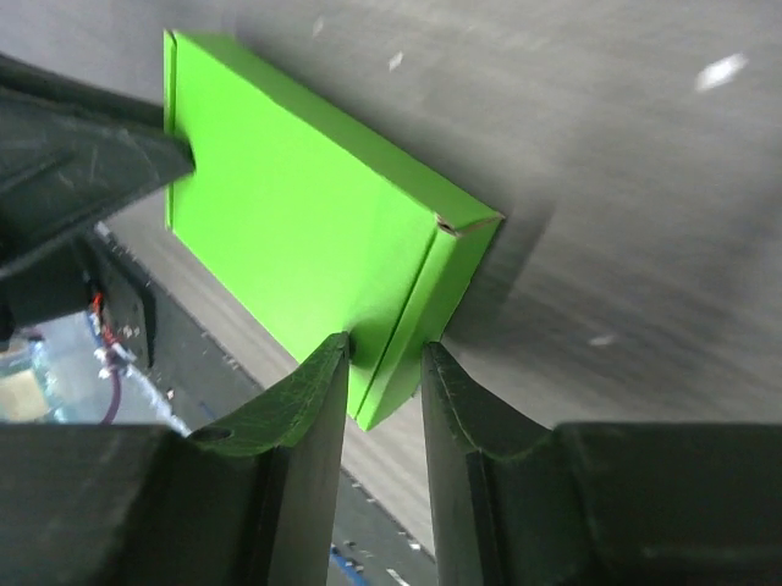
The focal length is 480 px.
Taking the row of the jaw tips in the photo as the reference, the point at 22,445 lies below it.
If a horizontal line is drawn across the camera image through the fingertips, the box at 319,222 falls above it.
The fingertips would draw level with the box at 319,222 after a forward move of 22 millimeters.
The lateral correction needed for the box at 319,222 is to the left.
